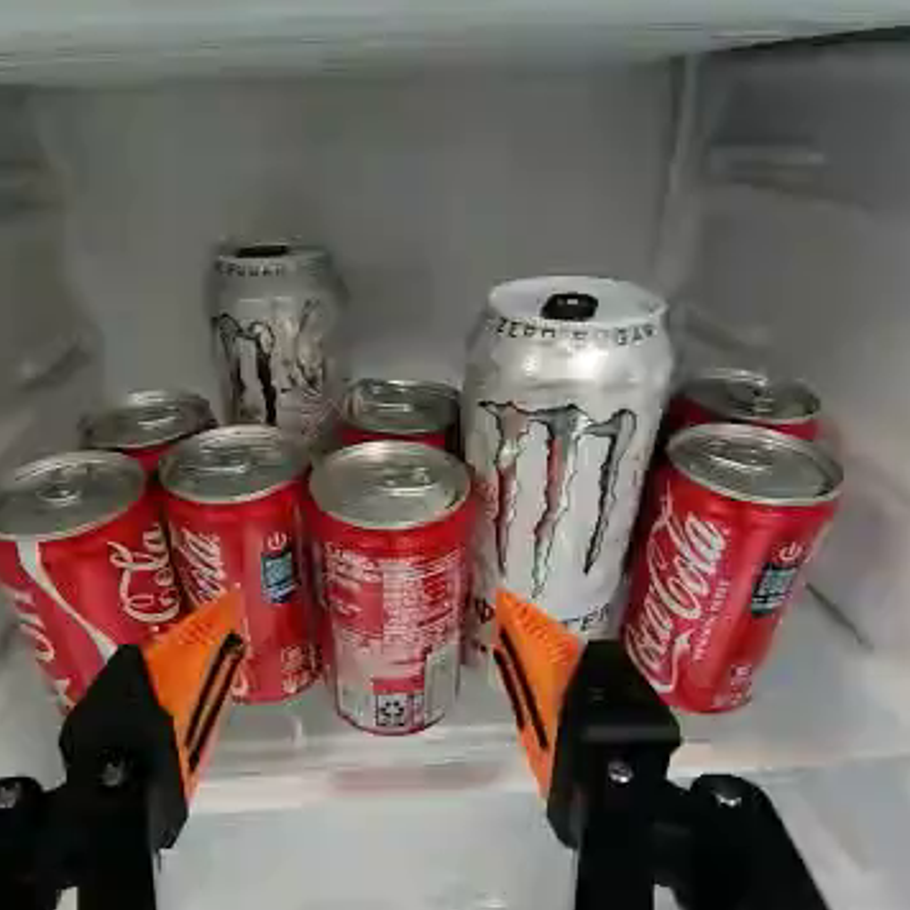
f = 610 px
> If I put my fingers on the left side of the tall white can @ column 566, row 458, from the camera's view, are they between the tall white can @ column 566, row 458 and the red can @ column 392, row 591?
yes
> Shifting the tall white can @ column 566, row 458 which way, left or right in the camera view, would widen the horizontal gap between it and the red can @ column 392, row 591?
right
